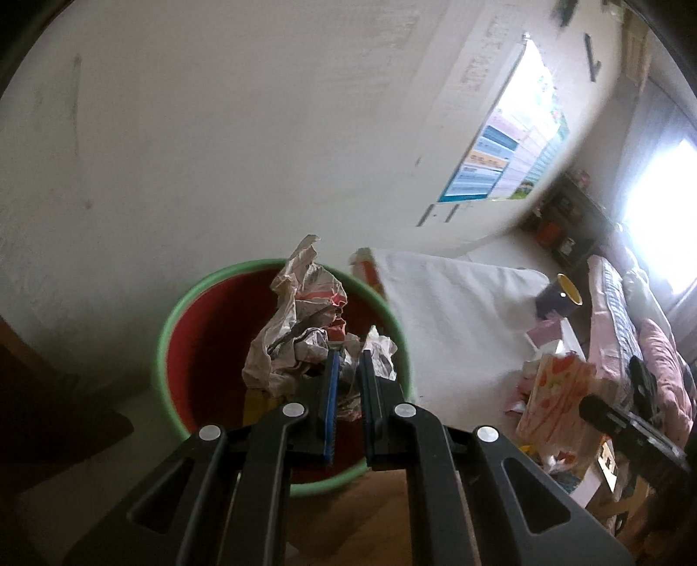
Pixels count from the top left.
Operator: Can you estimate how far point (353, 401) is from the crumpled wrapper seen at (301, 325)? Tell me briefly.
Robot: About 4.3 cm, straight-line.
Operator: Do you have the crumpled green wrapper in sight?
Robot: nope
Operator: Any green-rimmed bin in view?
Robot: yep
